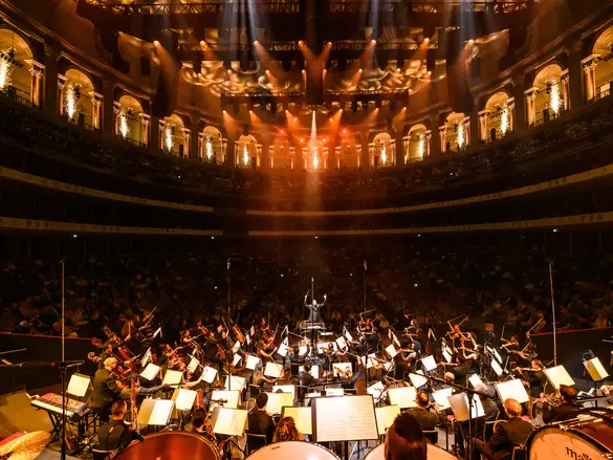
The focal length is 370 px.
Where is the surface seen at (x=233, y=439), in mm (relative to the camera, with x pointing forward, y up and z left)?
(5919, -3286, 1145)

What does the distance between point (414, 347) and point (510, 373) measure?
2.46 metres

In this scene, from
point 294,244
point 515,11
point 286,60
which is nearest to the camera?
point 515,11

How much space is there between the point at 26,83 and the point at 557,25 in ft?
76.9

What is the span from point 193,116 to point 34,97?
10606 millimetres

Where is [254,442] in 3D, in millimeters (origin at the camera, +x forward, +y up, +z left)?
(6190, -3495, 856)

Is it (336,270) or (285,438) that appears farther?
(336,270)

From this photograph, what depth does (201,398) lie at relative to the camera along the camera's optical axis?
663 centimetres

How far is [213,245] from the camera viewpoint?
27.9 metres

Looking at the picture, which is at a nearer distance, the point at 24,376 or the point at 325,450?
the point at 325,450

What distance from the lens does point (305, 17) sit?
12.4 meters

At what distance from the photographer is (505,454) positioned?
4.57 meters

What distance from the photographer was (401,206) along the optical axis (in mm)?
26834

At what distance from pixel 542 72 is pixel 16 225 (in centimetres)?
2415

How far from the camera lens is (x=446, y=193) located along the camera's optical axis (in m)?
23.8

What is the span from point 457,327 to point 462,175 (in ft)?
40.3

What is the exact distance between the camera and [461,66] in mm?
15096

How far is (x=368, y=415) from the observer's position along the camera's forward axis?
4.60 m

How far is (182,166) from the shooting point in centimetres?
2400

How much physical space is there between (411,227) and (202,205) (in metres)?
14.9

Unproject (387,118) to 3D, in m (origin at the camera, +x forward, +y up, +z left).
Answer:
(28.41, 8.48, -6.18)

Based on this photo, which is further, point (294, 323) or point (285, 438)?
point (294, 323)

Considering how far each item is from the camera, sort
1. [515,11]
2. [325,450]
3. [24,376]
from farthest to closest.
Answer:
[515,11] > [24,376] > [325,450]
